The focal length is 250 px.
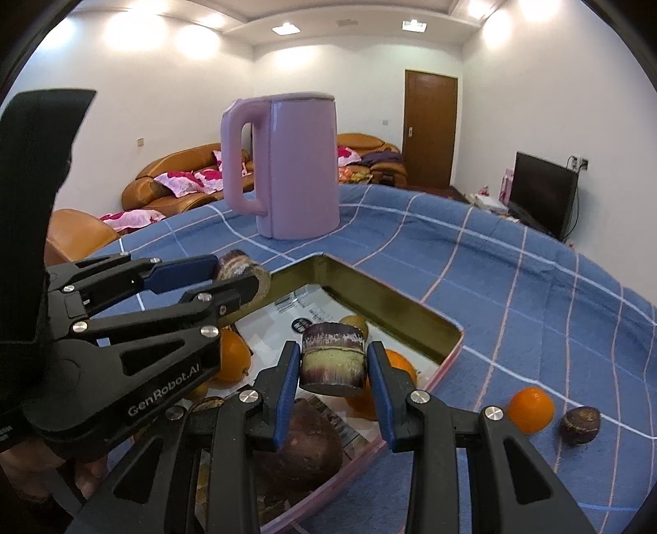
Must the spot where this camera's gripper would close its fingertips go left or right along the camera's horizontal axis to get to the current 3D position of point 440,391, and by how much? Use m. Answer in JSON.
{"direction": "right", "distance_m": 0.078}

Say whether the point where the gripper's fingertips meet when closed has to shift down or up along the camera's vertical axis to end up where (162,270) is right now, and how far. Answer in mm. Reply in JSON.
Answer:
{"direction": "up", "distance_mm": 43}

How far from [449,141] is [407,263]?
4.243 m

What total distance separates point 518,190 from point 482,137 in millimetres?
1517

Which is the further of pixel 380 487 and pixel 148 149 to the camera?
pixel 148 149

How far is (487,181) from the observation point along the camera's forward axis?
7.739 feet

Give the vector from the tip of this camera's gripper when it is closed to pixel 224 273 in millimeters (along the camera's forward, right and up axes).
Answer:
(22, -69, 42)

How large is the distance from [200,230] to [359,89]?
4.146 meters

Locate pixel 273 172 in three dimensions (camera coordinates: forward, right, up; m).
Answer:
(0.311, -0.077, 0.148)

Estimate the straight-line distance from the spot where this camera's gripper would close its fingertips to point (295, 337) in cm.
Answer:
8.1

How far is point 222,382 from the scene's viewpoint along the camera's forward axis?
162mm

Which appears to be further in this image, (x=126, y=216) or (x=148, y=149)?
(x=148, y=149)

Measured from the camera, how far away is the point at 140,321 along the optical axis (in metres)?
0.075

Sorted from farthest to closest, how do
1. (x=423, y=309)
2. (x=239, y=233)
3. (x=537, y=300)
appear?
(x=239, y=233)
(x=537, y=300)
(x=423, y=309)

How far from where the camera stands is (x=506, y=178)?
1661mm

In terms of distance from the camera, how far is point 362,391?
108mm

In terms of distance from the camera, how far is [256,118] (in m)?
0.262

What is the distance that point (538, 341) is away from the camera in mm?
185

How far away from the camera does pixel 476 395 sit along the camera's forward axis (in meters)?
0.151

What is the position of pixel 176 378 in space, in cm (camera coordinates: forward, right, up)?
(6.6, -5.0, -3.1)

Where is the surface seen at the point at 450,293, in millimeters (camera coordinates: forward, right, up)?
(254, 130, -11)

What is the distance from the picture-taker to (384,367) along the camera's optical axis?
96mm

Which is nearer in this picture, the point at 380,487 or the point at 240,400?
the point at 240,400

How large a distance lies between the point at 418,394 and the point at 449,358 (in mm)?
62

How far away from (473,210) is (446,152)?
4134 millimetres

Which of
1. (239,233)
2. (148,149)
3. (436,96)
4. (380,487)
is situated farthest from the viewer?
(436,96)

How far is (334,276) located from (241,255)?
0.316 ft
